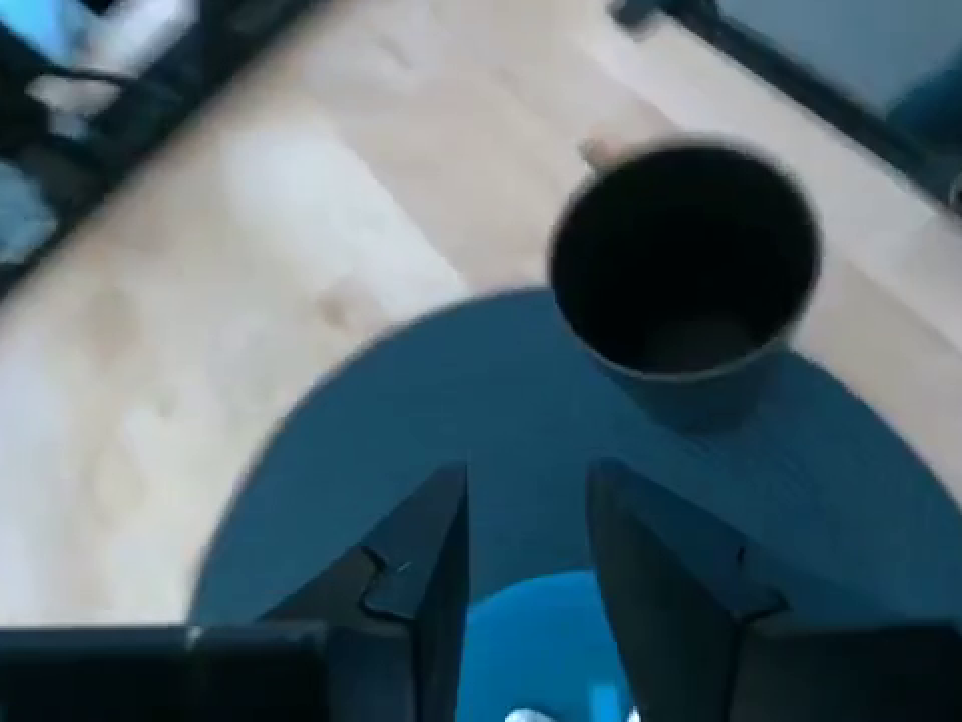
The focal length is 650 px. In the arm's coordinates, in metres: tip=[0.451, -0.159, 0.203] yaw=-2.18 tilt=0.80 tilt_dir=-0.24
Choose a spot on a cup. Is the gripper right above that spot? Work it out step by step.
Cup: at (682, 271)
Where the gripper would land: (644, 573)
Error right in the picture ≈ 0.032 m
Error up in the picture ≈ 0.116 m
Picture right, in the arm's axes = (cos(yaw), sin(yaw)) = (cos(-2.18), sin(-2.18)) = (-0.572, -0.820)
Picture up, in the arm's axes = (-sin(yaw), cos(yaw)) = (0.820, -0.572)
Move = error right × picture right + error up × picture up = 0.032 × (-0.572, -0.820) + 0.116 × (0.820, -0.572) = (0.077, -0.093) m
Target = tip + move = (0.451, -0.159) + (0.077, -0.093) = (0.528, -0.252) m
Length of the move = √(0.077² + (-0.093)²) = 0.121 m
Lined up (within 0.02 m)? 0.121 ≥ 0.02, so no
